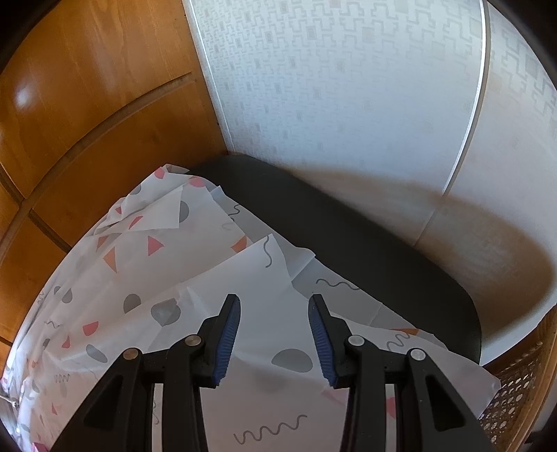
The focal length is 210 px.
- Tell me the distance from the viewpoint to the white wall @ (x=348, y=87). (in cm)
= 17
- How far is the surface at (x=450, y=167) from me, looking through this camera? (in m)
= 0.14
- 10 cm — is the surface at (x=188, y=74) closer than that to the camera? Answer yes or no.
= No.
